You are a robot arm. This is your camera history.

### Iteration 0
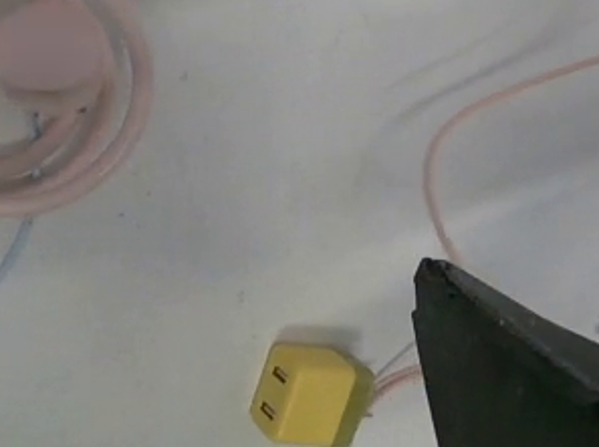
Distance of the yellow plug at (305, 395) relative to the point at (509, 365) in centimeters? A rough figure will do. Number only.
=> 26
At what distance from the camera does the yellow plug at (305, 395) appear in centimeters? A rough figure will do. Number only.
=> 36
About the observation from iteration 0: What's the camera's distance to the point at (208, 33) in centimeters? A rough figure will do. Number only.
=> 31
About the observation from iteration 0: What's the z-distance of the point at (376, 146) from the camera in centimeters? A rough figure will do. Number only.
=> 37

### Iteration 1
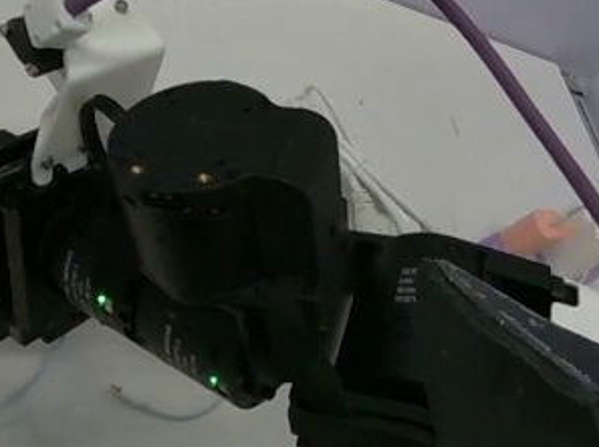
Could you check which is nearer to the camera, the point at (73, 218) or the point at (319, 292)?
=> point at (319, 292)
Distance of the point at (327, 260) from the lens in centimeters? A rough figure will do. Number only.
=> 26
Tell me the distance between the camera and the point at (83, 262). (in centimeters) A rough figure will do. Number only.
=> 32
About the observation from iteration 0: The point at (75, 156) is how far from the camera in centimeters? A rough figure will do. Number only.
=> 29
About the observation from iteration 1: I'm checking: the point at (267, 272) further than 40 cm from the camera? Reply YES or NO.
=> NO.

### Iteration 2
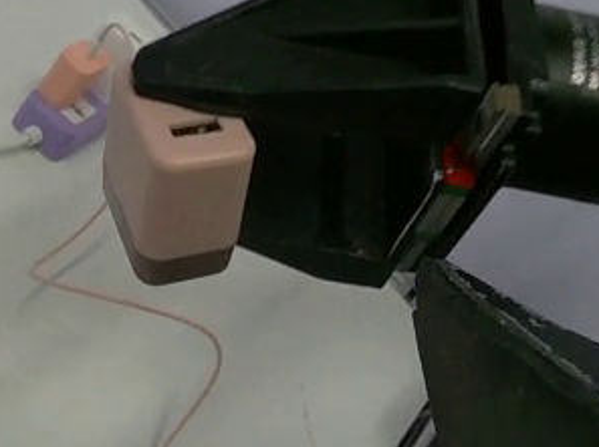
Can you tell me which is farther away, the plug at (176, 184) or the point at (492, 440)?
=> plug at (176, 184)
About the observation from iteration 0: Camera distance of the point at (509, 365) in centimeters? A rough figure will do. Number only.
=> 11
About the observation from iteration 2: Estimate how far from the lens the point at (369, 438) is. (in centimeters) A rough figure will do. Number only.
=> 63
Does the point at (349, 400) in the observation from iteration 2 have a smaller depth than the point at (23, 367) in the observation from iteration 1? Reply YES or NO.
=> NO.
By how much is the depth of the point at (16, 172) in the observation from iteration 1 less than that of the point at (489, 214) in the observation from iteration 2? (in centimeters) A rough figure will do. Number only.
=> 51
